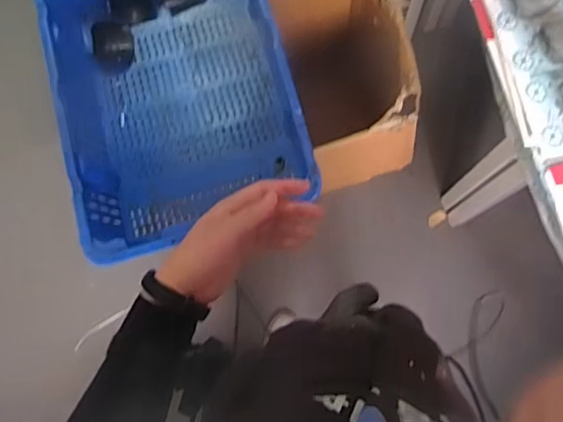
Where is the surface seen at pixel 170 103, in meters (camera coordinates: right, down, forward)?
(-0.240, -0.236, 1.171)

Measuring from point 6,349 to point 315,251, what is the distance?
3.844 ft

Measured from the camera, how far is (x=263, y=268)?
179.1cm

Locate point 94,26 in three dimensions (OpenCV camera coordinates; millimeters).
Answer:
(-416, -415, 1193)

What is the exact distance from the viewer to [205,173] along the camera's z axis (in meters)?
1.152

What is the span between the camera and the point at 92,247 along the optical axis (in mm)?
978

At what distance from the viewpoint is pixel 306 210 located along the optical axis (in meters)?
0.570

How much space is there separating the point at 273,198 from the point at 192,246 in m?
0.090

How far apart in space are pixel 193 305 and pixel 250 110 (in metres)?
0.693

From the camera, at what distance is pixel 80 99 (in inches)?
45.91

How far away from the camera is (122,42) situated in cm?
119.9

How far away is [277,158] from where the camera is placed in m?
1.141

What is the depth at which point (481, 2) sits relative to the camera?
1.008m

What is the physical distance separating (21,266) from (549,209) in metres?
1.725

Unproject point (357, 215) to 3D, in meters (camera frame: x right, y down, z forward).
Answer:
(0.249, 0.007, 1.760)

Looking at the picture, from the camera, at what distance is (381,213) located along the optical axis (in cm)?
178.1
